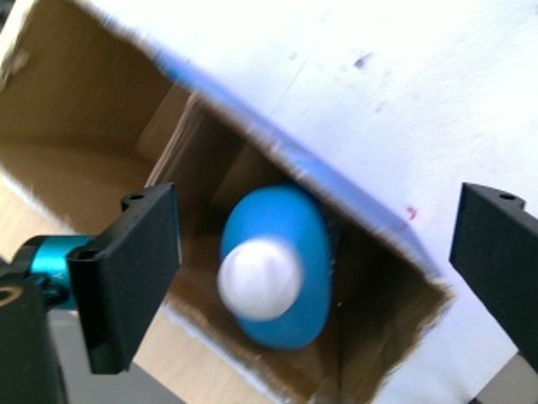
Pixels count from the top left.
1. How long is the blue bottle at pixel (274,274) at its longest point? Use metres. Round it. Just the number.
0.08
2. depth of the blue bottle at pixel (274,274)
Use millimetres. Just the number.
146
